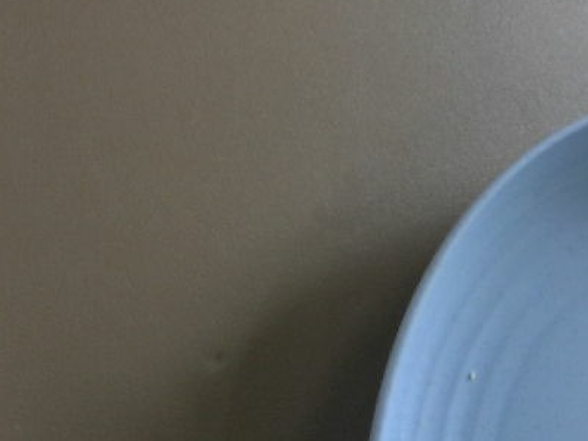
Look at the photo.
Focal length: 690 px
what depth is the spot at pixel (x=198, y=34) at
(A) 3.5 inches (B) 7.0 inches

(B)

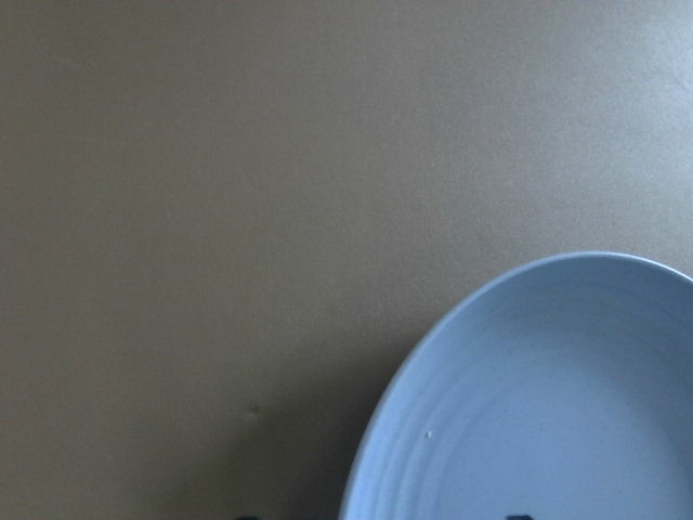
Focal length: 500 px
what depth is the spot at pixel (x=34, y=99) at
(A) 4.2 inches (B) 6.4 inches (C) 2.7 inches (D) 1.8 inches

(B)

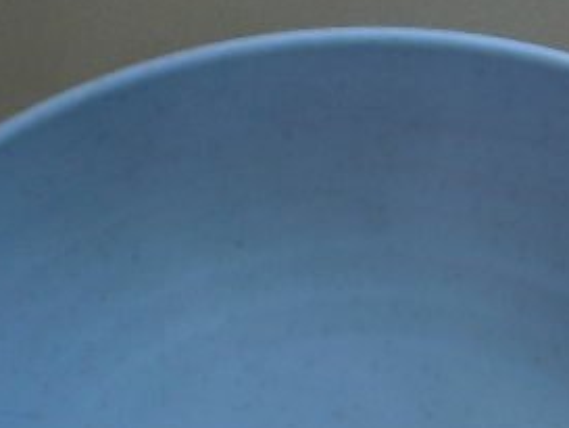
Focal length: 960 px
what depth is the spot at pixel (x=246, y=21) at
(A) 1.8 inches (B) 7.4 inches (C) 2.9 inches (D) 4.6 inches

(B)

